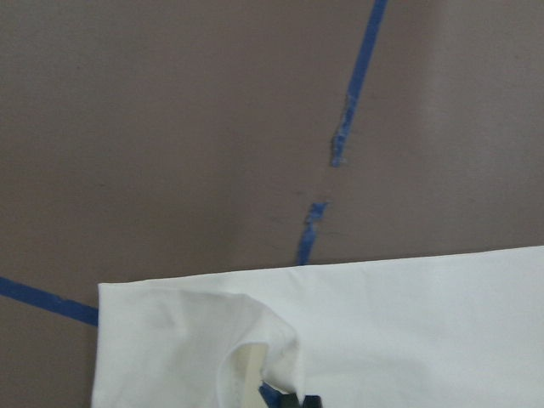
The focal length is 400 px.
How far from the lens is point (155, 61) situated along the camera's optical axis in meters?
0.295

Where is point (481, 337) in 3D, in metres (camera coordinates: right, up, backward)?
(0.137, -0.086, -0.258)

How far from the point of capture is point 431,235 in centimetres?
27.5

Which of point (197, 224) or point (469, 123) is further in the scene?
point (469, 123)

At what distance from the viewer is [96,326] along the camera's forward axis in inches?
9.52

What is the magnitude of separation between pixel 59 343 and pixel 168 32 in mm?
231

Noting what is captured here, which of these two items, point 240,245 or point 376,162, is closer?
point 240,245

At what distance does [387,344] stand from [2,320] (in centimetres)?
23.9

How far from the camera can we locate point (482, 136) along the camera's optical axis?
0.299 m

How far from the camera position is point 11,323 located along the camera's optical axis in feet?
0.787

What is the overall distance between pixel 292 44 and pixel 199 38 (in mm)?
72

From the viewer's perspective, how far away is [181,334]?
0.244 m

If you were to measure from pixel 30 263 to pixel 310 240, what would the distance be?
18.1cm

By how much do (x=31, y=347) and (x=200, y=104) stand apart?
0.191 meters

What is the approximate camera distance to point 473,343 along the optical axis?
0.840 ft

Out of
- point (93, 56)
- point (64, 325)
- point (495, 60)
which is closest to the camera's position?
point (64, 325)

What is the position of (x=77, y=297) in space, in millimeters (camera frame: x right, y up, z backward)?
(-121, -57, -246)

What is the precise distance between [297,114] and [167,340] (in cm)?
17.9

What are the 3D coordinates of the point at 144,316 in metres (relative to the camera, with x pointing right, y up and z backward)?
(-0.079, -0.068, -0.245)

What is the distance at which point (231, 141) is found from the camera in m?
0.282

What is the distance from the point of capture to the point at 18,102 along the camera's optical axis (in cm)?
27.8

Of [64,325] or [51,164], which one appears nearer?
[64,325]

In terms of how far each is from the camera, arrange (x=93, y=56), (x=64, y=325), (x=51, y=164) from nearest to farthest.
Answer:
(x=64, y=325) < (x=51, y=164) < (x=93, y=56)
